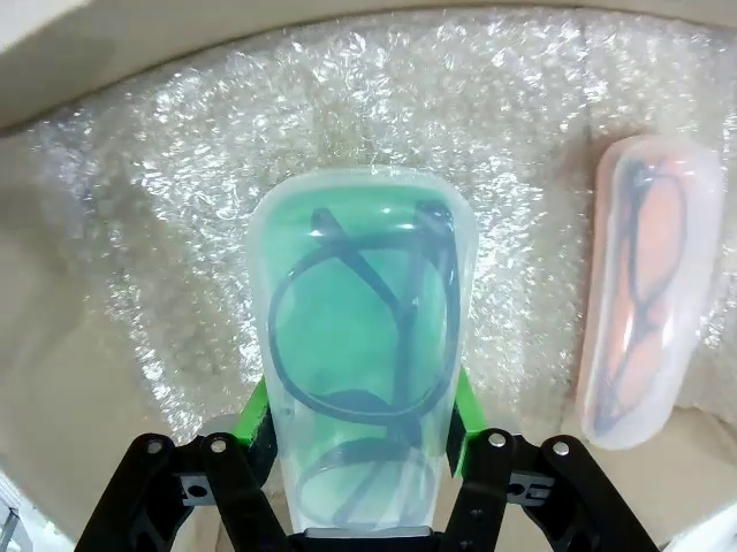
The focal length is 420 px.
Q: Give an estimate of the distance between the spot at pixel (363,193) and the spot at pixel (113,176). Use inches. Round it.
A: 4 inches
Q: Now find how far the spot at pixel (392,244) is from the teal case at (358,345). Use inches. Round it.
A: 1 inch
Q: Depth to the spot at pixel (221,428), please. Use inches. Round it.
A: 4 inches
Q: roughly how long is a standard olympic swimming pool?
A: 50 metres
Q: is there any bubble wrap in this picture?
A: yes, there's bubble wrap spread out in the background.
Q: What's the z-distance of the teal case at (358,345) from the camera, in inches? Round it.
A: 4 inches
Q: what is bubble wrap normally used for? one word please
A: packaging
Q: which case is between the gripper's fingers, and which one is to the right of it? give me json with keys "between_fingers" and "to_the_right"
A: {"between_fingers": "green case", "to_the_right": "pink-orange case"}
